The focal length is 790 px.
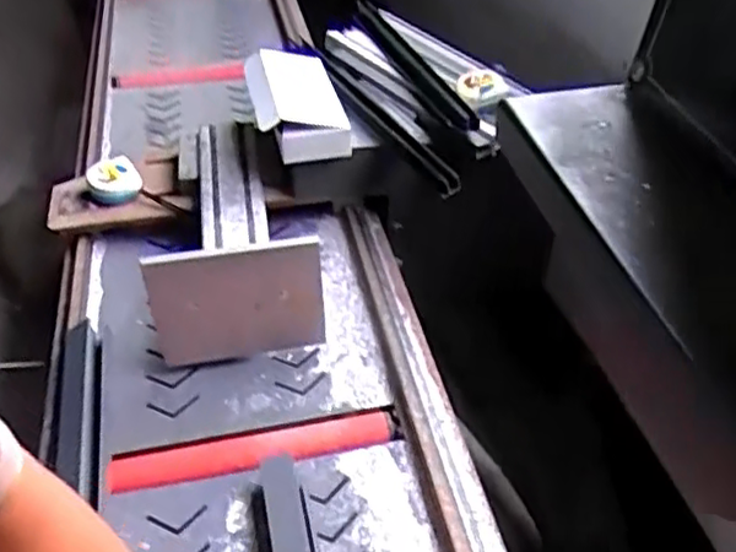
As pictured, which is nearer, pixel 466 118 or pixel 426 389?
pixel 426 389

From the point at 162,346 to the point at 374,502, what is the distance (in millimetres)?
321

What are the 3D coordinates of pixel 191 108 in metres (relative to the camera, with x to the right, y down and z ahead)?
(-0.343, -0.327, 1.556)

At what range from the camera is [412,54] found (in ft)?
4.249

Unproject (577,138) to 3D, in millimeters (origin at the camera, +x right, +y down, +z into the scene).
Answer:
(99, -65, 368)

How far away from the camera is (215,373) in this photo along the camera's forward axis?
91.8 cm

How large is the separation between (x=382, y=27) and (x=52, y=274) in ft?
3.473

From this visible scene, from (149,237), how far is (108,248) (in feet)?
0.183

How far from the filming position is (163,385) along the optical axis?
906mm

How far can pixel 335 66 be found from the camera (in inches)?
51.12

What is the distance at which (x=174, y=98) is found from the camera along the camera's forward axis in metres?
1.570

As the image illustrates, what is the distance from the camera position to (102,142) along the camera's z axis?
4.569ft

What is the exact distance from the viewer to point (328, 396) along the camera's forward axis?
0.880m

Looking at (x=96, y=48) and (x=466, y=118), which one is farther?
(x=96, y=48)

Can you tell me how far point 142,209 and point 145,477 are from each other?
0.441m

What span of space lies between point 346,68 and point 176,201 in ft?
1.245

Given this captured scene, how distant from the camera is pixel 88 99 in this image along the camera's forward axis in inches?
56.77

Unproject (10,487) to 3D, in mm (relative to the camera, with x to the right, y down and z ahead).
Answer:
(-197, 117, 443)

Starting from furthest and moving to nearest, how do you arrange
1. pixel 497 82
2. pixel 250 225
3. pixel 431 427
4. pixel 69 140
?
pixel 69 140 → pixel 497 82 → pixel 250 225 → pixel 431 427

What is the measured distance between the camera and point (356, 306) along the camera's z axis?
3.286 ft

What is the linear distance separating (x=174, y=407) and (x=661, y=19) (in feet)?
2.289

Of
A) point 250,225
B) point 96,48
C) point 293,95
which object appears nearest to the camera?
point 250,225

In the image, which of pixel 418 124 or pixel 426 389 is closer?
pixel 426 389
